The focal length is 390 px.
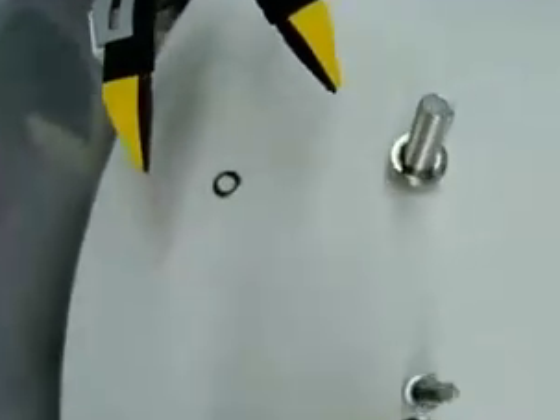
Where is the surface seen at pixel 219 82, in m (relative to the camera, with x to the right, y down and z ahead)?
(-0.052, -0.100, 0.298)

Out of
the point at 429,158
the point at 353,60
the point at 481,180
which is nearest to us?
the point at 429,158

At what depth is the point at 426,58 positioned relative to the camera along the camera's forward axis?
285 mm

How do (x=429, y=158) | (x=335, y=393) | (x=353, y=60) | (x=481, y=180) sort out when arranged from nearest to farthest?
1. (x=335, y=393)
2. (x=429, y=158)
3. (x=481, y=180)
4. (x=353, y=60)

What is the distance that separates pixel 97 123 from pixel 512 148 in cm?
35.2

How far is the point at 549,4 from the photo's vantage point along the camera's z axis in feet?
1.044

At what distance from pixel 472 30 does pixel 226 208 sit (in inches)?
10.24

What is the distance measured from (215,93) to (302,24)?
12.3 centimetres

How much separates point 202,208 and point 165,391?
0.370ft

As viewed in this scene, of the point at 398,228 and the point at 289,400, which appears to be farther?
the point at 398,228

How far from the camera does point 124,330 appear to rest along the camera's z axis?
22.4 cm

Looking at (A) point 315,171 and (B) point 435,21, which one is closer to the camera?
(A) point 315,171

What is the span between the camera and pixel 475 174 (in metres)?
0.234

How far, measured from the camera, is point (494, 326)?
0.190m

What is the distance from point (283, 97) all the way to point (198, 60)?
9.3 cm

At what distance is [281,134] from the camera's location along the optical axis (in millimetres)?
266

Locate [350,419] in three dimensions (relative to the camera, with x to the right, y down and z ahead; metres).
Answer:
(0.032, 0.109, 0.183)

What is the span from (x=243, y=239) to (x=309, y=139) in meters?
0.080

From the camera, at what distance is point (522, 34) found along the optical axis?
0.295m

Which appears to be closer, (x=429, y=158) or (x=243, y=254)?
(x=429, y=158)

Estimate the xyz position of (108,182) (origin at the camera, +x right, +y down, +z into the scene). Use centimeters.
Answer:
(-13.0, -2.4, 27.3)

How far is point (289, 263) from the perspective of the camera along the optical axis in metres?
0.225

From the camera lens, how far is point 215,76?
30.2cm
